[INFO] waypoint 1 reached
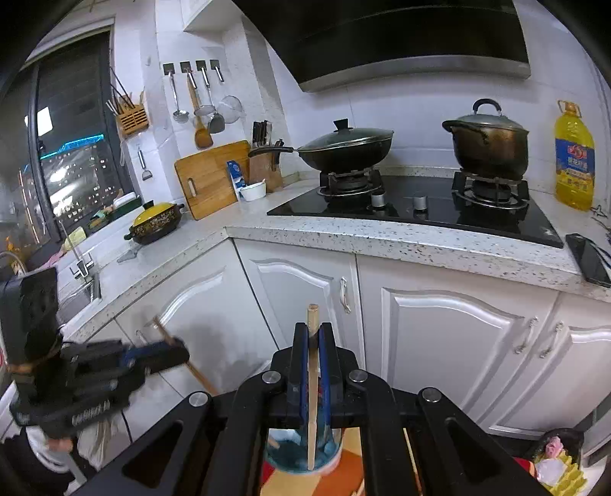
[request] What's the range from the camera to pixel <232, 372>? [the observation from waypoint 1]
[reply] 85.1 cm
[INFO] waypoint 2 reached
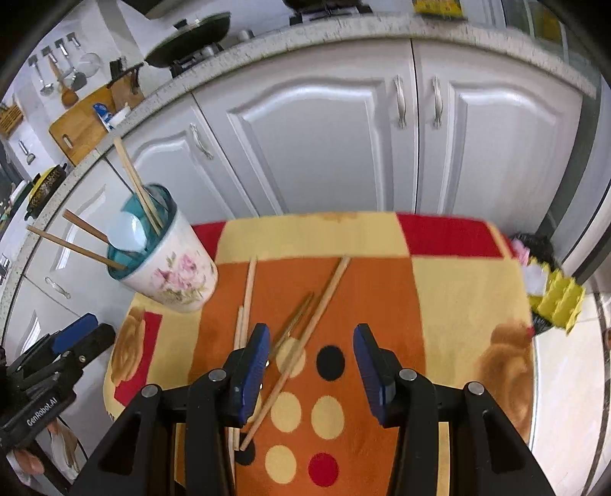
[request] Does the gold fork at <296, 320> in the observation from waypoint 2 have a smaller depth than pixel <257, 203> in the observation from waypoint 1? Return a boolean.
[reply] True
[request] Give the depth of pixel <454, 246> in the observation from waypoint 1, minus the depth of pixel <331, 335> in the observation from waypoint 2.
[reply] 10.7 cm
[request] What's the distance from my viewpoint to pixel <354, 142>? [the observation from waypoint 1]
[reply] 56.6 cm
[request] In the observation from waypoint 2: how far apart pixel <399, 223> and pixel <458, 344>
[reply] 16.2 cm
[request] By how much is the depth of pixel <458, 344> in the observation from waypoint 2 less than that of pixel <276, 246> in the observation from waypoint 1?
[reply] 45.3 cm
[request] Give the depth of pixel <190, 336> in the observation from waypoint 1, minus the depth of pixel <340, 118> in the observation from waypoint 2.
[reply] 29.7 cm
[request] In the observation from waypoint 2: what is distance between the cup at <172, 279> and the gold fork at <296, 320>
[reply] 14.5 cm
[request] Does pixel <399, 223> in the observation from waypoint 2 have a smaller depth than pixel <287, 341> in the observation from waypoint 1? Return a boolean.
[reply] True
